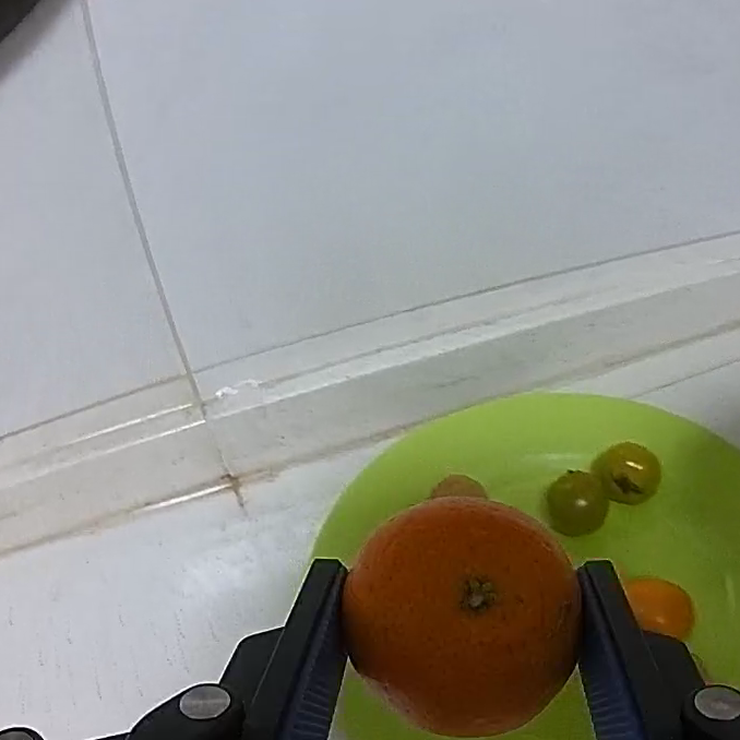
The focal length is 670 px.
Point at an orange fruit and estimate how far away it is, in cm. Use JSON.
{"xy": [458, 599], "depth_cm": 9.8}
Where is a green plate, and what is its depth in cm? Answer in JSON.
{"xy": [719, 530], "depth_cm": 28.1}
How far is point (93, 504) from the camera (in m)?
0.306
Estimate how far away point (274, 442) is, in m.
0.329
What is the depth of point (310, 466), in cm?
33.9
